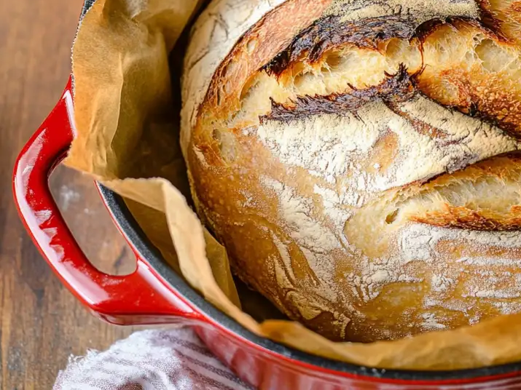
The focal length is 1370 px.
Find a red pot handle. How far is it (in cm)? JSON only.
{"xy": [63, 245], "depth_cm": 51.2}
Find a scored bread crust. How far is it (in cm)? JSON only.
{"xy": [443, 107], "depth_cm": 51.9}
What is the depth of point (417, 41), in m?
0.521
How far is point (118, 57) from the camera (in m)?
0.535
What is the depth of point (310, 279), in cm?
53.1
